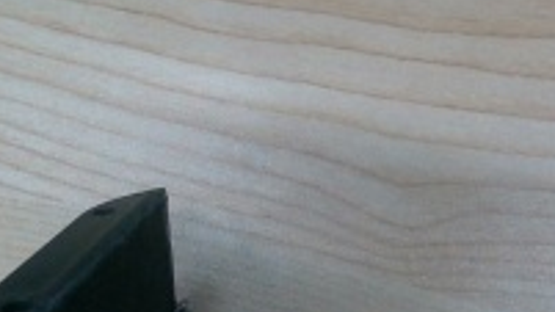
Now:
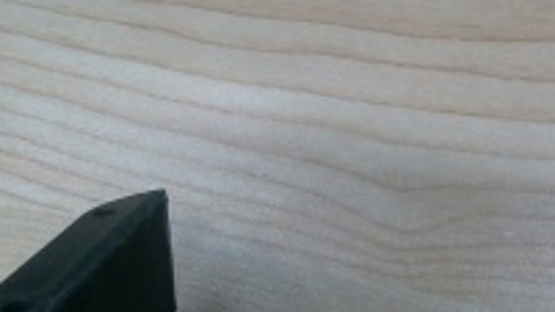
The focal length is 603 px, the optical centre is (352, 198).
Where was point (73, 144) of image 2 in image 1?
[63, 132]
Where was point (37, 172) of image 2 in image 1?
[25, 160]
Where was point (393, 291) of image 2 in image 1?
[393, 288]
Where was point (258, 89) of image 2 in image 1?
[255, 79]
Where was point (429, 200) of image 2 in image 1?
[430, 196]
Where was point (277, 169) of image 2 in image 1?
[275, 162]
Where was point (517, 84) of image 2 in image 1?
[519, 80]
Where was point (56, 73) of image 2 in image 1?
[46, 57]
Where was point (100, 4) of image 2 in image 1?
out of view
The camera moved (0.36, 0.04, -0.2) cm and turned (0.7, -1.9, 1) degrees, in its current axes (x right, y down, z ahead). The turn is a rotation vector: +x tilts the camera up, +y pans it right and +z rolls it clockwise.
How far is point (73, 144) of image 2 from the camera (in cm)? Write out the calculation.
Same point in image 1: (63, 132)
Lens distortion: small
Without the rotation = (63, 132) rotated by (-0.7, 1.9, -1) degrees = (87, 145)
Parallax in x = 87 - 73 = 14 px
Pixels from centre = 87 - 352 = -265 px
Depth = (focal length * move right - pixels from centre * move ahead) / parallax = (603 * 0.36 - (-265) * (-0.2)) / 14 = (217.08 - 53) / 14 = 164.08 / 14 = 11.7 cm
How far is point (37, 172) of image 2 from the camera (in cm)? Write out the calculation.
Same point in image 1: (25, 160)
Lens distortion: small
Without the rotation = (25, 160) rotated by (-0.7, 1.9, -1) degrees = (50, 173)
Parallax in x = 50 - 37 = 13 px
Pixels from centre = 50 - 352 = -302 px
Depth = (focal length * move right - pixels from centre * move ahead) / parallax = (603 * 0.36 - (-302) * (-0.2)) / 13 = (217.08 - 60.4) / 13 = 156.68 / 13 = 12.1 cm
